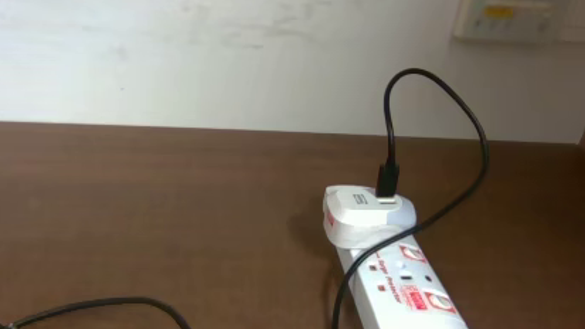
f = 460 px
What's the spatial distance between pixel [303, 169] and pixel [473, 104]? (Unit: millimeters) Answer in JSON.
Answer: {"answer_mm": 275}
What's the depth of pixel [363, 190] in this frame? (Unit: millimeters) Answer in JSON.
Answer: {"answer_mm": 390}
Depth to pixel [278, 278], please. (Unit: millimeters) Answer in JSON.
Answer: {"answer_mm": 367}
What distance is pixel [565, 241] from the camera at? (Unit: millimeters) Answer in JSON.
Answer: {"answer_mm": 478}
So how far away from us is pixel [303, 169] in this picture? (Unit: millimeters) Answer in JSON.
Answer: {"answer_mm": 545}
Hey, which is nearer the camera, pixel [101, 278] or pixel [493, 44]? Answer in JSON.
Answer: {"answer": "pixel [101, 278]"}
